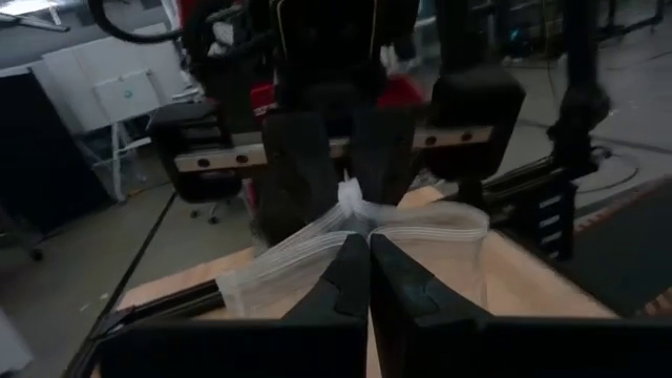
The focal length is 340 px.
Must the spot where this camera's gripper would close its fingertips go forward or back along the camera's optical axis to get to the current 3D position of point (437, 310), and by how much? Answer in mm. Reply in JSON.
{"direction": "back", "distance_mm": 49}

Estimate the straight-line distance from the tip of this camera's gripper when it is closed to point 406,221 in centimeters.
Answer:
3.2

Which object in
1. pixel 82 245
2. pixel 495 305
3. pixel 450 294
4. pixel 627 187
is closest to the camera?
pixel 450 294

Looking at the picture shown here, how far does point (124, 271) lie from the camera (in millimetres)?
2577

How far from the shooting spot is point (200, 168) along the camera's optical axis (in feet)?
0.60

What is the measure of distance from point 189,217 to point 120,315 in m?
2.77

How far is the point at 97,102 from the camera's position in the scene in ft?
13.68

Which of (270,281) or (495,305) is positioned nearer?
(270,281)

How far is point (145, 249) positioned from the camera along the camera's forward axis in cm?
283.5

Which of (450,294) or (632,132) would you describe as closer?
(450,294)

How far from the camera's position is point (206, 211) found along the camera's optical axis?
10.726ft

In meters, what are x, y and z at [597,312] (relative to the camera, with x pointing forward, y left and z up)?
(0.406, -0.314, -0.145)

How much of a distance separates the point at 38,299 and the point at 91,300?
585mm

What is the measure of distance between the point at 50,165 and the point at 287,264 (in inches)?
187.87

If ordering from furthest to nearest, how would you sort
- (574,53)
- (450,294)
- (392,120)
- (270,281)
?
1. (574,53)
2. (392,120)
3. (270,281)
4. (450,294)

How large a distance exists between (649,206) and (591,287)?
170.0 centimetres

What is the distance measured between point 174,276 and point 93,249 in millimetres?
3065

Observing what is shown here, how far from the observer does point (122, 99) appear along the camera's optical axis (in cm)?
421.4

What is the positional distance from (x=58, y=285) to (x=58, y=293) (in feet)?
0.53

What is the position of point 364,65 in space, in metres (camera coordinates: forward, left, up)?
(0.184, -0.015, 0.069)

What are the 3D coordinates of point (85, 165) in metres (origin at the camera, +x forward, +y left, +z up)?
(4.011, 3.009, 0.319)

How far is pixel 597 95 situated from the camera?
2.006 feet

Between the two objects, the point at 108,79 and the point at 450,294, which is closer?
the point at 450,294

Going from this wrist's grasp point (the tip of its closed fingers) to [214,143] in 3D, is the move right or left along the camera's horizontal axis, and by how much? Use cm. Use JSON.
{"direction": "left", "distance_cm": 7.6}

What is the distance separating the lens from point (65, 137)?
3.86m

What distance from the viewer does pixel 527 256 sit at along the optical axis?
0.52m

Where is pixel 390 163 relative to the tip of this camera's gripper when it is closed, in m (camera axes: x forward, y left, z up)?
(0.050, -0.014, 0.033)
